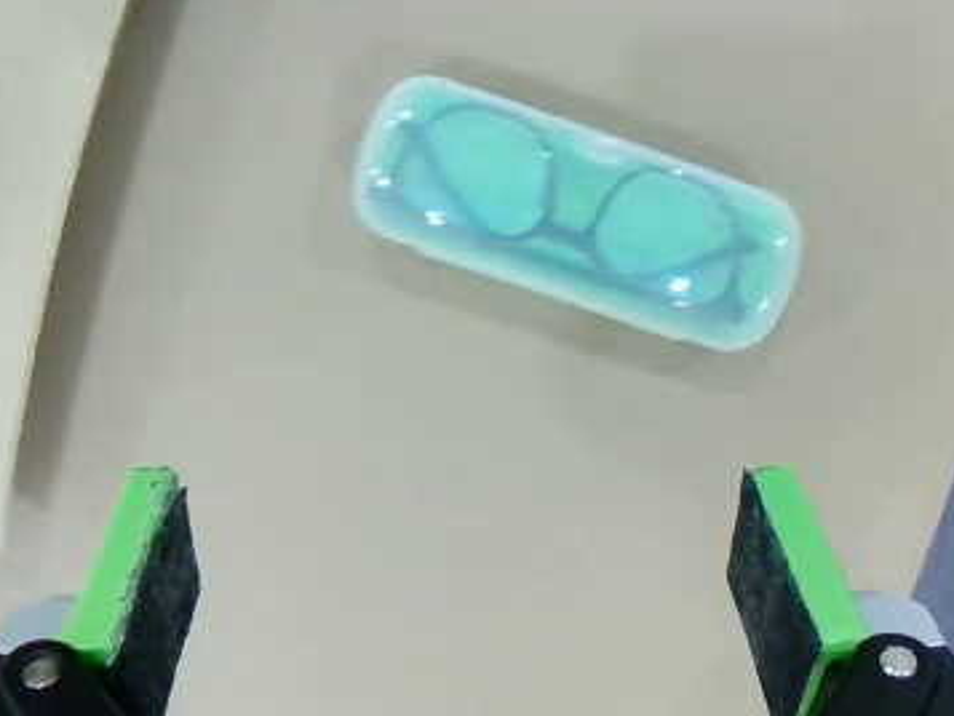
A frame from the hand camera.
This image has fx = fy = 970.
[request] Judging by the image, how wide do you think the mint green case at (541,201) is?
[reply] Around 6 cm.
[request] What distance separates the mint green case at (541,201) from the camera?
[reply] Around 34 cm.
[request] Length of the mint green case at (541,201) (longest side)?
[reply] Around 16 cm.
